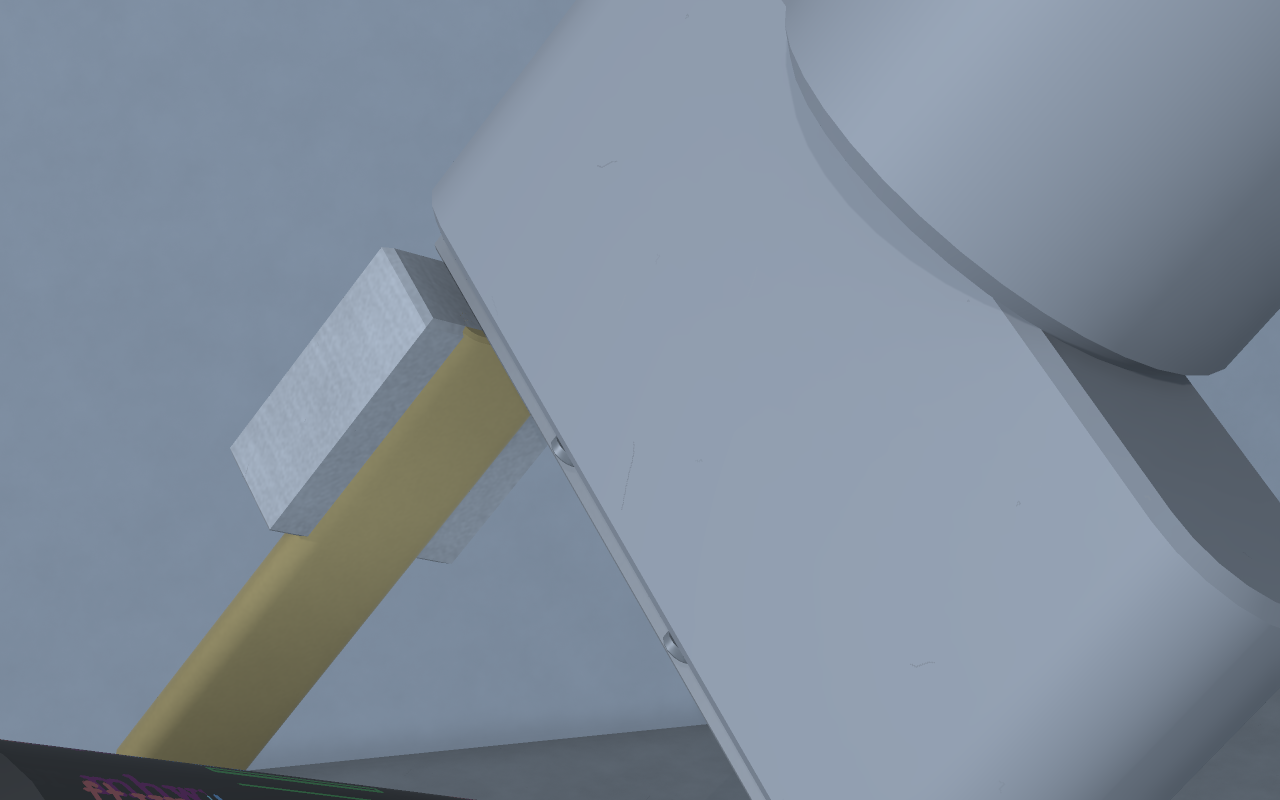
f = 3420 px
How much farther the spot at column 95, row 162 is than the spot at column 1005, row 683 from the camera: 2951 mm.
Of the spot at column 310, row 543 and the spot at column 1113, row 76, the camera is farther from the spot at column 310, row 543.
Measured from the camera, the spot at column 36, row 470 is 3408 mm away.
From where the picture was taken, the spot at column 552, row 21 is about 3386 mm away.
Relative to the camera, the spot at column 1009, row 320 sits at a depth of 381 mm.
